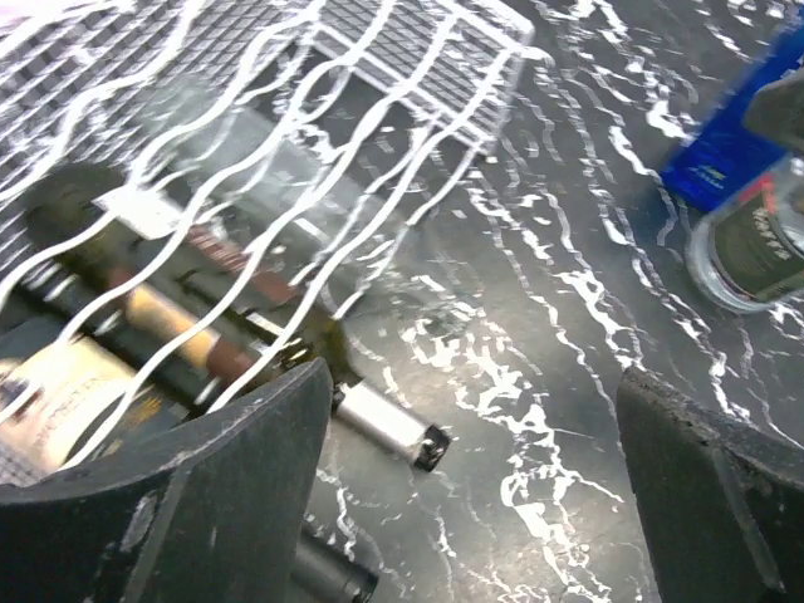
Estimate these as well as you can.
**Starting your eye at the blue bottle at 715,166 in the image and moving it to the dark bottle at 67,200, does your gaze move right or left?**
left

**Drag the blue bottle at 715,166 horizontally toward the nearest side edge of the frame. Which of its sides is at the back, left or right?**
left

